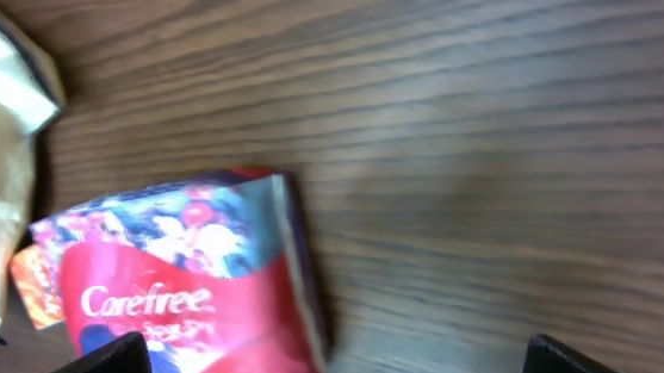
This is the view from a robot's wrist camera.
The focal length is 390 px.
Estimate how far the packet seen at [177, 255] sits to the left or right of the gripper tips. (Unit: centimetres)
The lateral move that lines the hand up with the packet seen at [177, 255] is 7 cm to the left.
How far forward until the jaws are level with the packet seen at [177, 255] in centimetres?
The fingertips would draw level with the packet seen at [177, 255] after a forward move of 7 cm.
